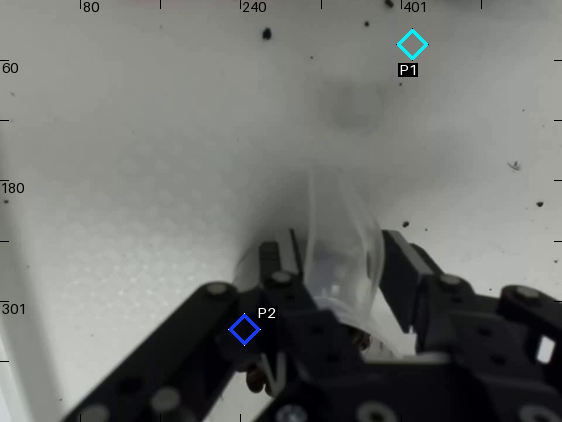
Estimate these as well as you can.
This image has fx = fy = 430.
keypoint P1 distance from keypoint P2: 162 mm
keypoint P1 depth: 209 mm
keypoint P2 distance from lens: 117 mm
